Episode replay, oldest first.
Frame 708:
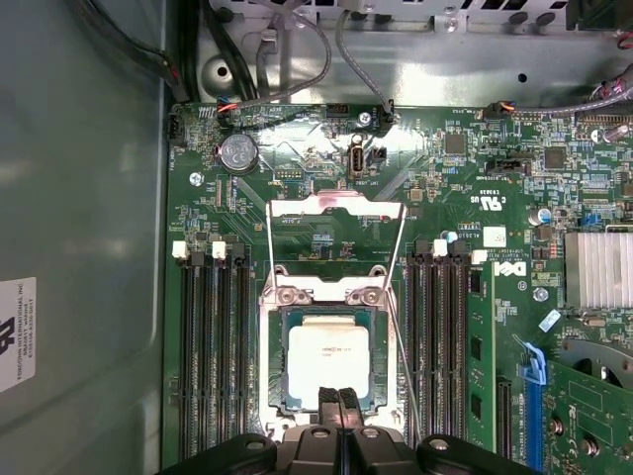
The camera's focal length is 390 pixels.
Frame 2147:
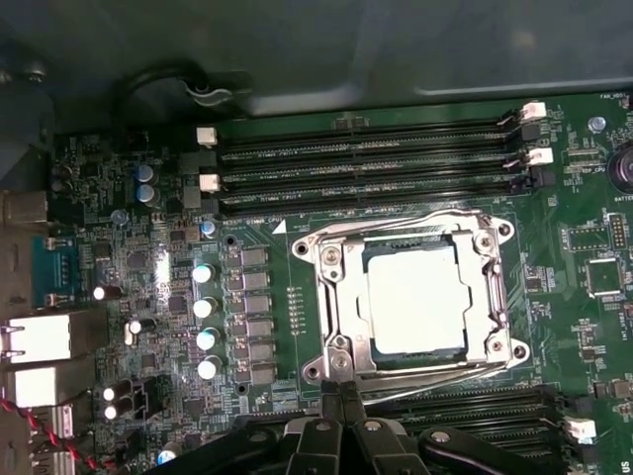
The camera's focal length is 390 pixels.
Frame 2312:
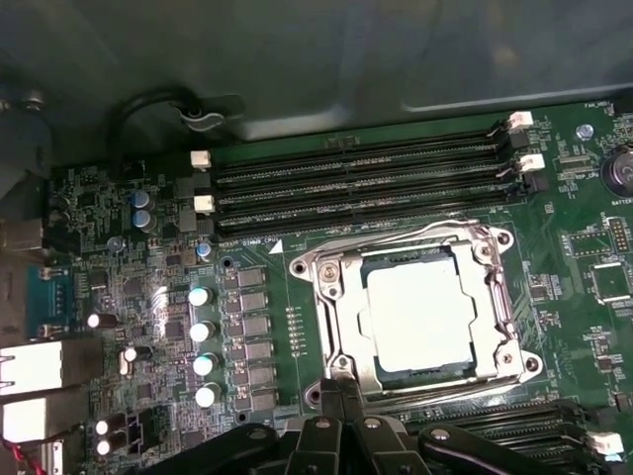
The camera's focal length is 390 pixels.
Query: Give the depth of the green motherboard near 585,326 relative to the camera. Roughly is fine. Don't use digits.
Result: seventeen centimetres
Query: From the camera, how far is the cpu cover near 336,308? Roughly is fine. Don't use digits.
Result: seventeen centimetres
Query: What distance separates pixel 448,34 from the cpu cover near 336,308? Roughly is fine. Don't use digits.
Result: eleven centimetres
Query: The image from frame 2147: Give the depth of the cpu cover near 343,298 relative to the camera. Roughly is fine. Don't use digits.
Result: seventeen centimetres
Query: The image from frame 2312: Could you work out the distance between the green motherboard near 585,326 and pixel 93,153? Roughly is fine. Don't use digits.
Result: twenty-four centimetres
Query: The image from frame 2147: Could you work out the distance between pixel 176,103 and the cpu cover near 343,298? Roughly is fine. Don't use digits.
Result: eleven centimetres
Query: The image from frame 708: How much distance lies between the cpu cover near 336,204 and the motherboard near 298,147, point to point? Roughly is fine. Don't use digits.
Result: seven centimetres
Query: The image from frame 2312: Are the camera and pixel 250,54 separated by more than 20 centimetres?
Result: no
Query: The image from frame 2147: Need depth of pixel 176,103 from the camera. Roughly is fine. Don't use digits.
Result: seventeen centimetres
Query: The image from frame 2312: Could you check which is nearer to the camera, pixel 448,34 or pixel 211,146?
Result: pixel 448,34
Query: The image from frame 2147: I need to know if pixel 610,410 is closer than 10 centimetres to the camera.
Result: no
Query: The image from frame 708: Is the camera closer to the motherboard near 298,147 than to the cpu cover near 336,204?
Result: no
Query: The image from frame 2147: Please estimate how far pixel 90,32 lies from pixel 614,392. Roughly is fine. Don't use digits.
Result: twenty-five centimetres
